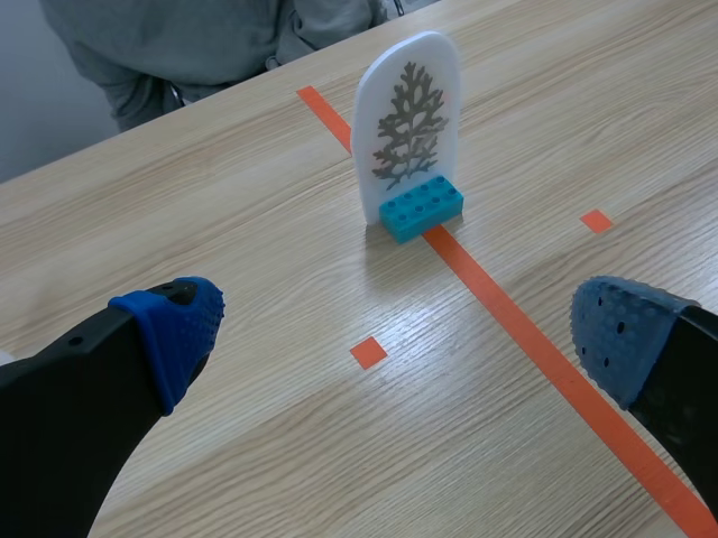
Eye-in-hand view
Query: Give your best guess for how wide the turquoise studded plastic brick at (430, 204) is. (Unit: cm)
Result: Looks like 3.5 centimetres.
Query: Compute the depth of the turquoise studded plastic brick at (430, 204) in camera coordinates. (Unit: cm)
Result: 36.4 centimetres, roughly.
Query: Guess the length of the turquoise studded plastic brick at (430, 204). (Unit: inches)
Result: Approximately 2.7 inches.
